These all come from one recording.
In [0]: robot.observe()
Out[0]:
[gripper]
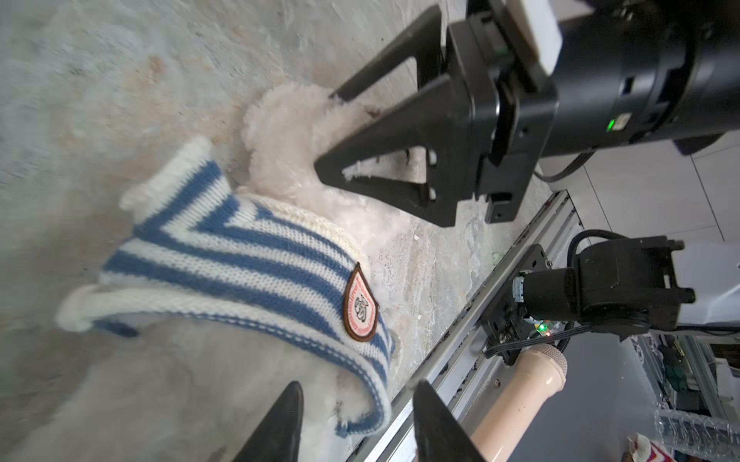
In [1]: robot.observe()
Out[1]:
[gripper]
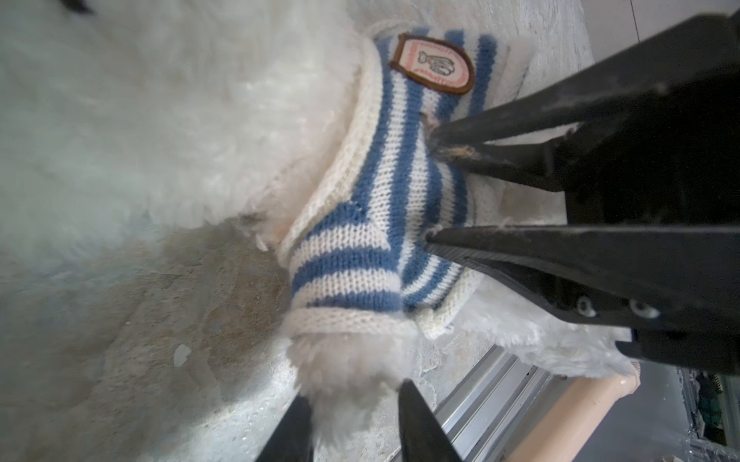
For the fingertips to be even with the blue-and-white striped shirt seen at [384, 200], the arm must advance 0.030 metres.
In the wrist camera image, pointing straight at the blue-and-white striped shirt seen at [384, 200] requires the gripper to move up.
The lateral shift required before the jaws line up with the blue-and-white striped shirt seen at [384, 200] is 0.011 metres to the right.
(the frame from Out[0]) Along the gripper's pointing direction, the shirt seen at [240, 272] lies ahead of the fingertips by 0.034 metres.
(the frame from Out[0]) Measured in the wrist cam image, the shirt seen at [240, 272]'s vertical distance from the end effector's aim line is 0.028 metres up.
